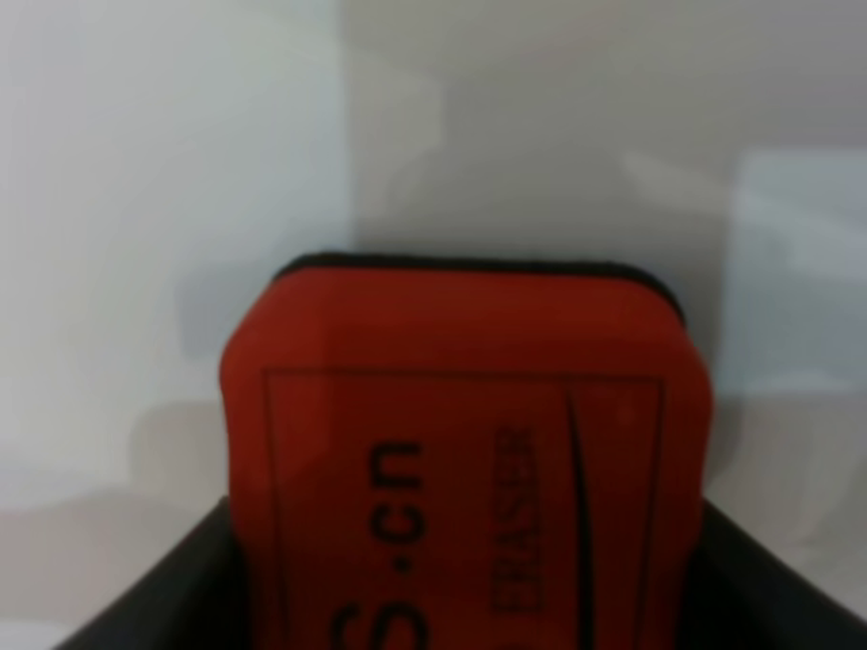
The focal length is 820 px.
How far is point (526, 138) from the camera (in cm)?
9.9
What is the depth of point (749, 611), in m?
0.085
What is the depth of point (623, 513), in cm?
9.5
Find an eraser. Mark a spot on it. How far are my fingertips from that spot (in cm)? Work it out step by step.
Where the fingertips would meet: pixel (453, 532), depth ≈ 12.0 cm
Eraser: pixel (468, 447), depth ≈ 9.4 cm
Ahead = object depth − fingertip depth = 9.4 − 12.0 = -2.6 cm
Right of the fingertips ≈ 0.1 cm
Down from the fingertips ≈ -1.6 cm
Straight-line distance = √(ahead² + right² + down²) = √((-2.6)² + 0.1² + (-1.6)²) = 3.1 cm
